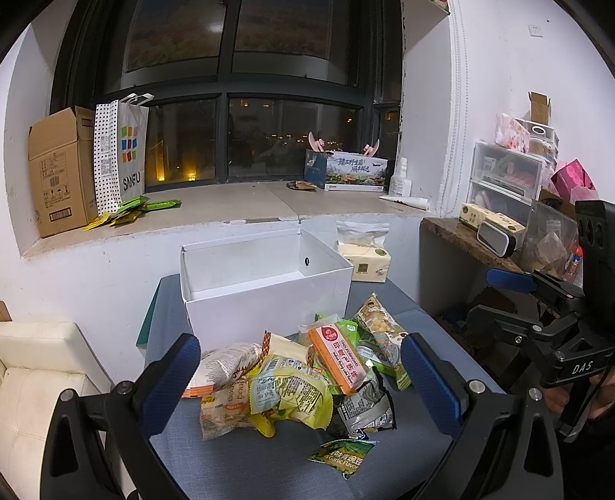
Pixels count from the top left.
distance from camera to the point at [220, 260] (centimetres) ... 50.4
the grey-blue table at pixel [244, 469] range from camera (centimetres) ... 19.0
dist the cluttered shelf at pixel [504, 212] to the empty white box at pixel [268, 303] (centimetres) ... 91.1
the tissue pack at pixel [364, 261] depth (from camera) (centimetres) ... 56.7
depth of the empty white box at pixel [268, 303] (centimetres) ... 36.0
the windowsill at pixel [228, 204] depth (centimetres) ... 70.7
